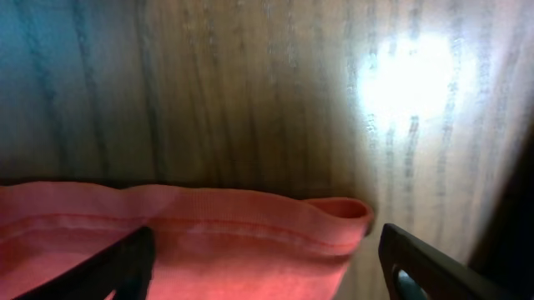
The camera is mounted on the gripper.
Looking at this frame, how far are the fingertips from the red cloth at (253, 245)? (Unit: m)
0.007 m

